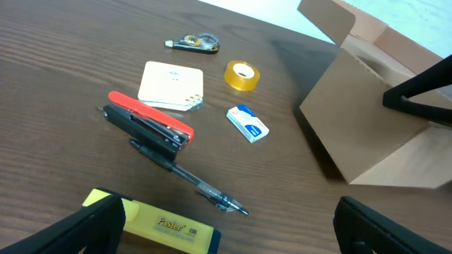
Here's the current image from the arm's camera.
Query: what in-plane offset gets the end effector aligned with the yellow highlighter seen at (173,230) in the wrist cam view
In m, please.
Result: left by 0.045 m and down by 0.089 m
Query: the pen seen at (217,197) less than 0.29 m from the end effector fingertips
Write 1 for yes and 0 for no.
Result: 1
Query: Identify whether the stapler is left or right of the gripper in the image.
Result: left
